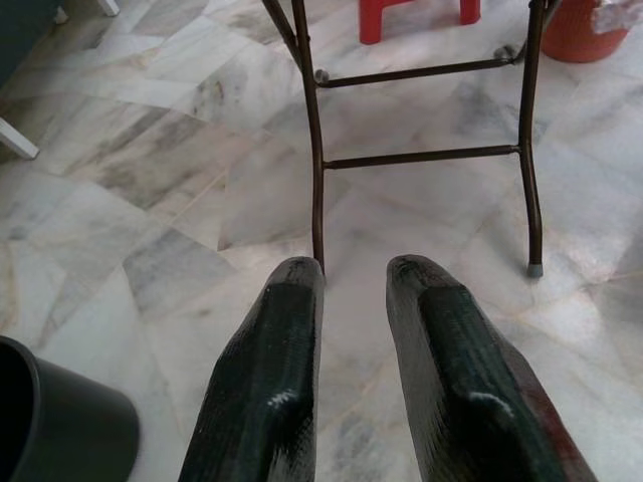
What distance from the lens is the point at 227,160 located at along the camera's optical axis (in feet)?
3.409

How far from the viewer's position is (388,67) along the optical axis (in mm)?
1089

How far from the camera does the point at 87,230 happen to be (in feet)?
3.336

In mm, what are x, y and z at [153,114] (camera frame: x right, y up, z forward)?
(-508, 373, 1185)

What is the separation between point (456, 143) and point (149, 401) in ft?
2.779

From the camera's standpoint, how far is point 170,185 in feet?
3.402

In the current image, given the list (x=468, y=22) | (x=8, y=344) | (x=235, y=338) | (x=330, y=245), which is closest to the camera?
(x=235, y=338)

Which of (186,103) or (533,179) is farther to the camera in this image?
(186,103)

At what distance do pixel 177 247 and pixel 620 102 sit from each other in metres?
1.056

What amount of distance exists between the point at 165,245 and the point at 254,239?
8.68 inches

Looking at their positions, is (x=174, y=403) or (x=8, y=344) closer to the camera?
(x=8, y=344)

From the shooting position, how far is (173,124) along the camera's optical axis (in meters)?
1.149

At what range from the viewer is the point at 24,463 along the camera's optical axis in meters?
0.510

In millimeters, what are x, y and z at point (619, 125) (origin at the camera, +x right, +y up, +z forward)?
(638, 256, 882)

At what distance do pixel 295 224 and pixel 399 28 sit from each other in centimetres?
68.3

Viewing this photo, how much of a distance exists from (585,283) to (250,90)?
0.949m

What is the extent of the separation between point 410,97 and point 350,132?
0.178 meters

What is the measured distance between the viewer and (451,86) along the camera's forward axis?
101.1 cm

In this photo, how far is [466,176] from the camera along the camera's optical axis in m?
0.887

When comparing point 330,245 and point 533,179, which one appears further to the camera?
point 330,245

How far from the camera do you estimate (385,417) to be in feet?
2.253

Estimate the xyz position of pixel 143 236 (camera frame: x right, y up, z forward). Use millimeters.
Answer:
(-440, 13, 973)

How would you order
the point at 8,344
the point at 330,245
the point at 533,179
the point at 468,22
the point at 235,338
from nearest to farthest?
1. the point at 235,338
2. the point at 8,344
3. the point at 533,179
4. the point at 330,245
5. the point at 468,22
